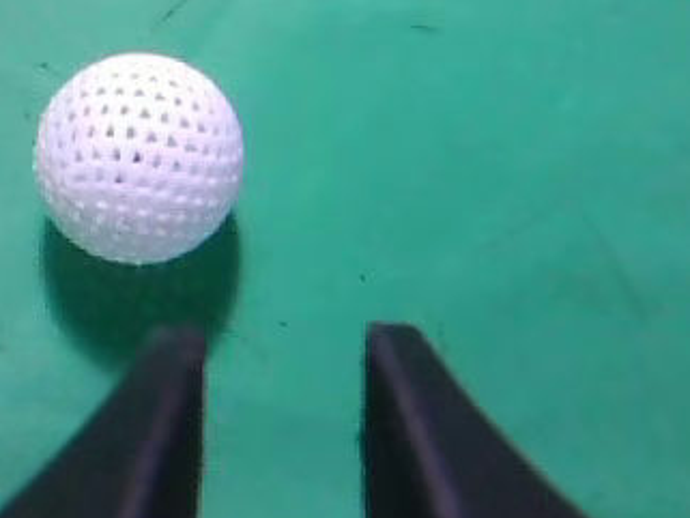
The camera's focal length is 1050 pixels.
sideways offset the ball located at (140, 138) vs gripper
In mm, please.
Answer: Probably 26 mm to the left.
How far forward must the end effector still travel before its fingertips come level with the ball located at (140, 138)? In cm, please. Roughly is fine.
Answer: Roughly 7 cm.
